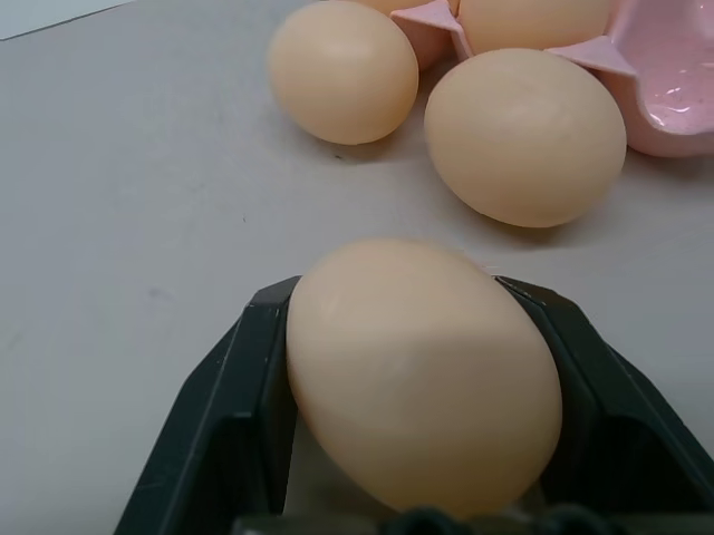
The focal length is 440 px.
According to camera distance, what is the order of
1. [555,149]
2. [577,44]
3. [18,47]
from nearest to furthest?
1. [555,149]
2. [577,44]
3. [18,47]

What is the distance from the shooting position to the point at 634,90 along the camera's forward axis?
102 millimetres

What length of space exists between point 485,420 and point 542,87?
0.071 m

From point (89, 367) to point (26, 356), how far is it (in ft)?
0.058

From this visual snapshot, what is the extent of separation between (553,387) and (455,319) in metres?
0.018

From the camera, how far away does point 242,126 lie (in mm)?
147

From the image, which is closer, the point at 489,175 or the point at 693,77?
the point at 489,175

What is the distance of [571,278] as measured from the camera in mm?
102

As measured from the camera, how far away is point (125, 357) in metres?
0.100

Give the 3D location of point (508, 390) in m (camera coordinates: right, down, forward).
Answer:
(0.021, 0.017, 0.062)

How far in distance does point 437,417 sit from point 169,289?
79 millimetres

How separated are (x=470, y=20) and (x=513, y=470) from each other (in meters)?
0.108

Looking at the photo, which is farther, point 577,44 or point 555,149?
point 577,44

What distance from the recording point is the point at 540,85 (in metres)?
0.093

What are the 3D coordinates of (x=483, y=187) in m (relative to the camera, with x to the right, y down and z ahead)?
(0.028, -0.018, 0.097)

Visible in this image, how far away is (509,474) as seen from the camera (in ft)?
0.204

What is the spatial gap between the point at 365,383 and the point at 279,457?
18 mm

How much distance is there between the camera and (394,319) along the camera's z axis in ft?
0.214

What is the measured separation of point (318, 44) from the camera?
0.369 feet

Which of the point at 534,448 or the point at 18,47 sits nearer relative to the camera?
the point at 534,448

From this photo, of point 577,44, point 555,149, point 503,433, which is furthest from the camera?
point 577,44

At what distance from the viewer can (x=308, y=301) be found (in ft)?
0.233

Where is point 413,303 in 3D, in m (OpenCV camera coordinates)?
(0.008, 0.005, 0.067)
